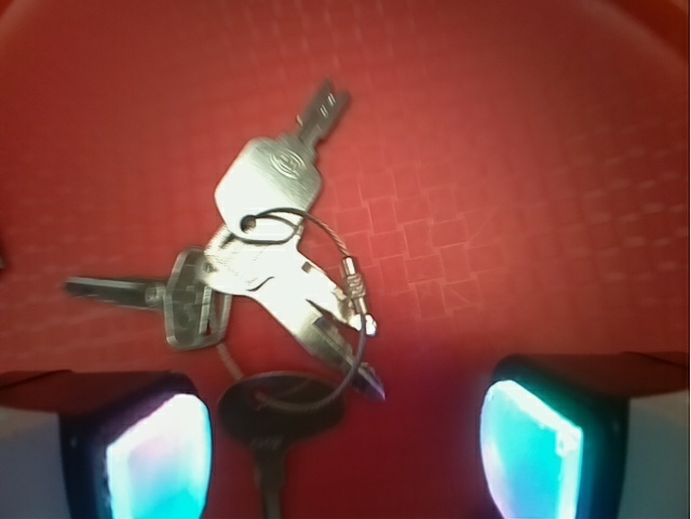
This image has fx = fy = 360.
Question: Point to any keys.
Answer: [270, 270]

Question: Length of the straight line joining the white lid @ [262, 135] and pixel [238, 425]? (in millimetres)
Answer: There isn't a white lid in this view.

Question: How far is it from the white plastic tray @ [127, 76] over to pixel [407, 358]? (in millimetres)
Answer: There isn't a white plastic tray in this view.

